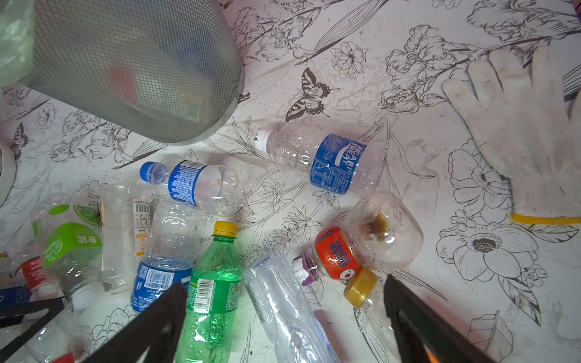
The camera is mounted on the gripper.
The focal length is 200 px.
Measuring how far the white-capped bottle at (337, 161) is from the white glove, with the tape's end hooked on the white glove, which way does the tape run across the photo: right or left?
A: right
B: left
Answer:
B: left
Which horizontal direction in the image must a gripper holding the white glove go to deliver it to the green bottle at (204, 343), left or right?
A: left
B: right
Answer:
A: left
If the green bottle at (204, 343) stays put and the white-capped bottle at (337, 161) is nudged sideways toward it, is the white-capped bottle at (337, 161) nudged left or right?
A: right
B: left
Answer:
B: left
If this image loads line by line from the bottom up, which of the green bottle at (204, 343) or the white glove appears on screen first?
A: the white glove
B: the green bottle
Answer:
B: the green bottle
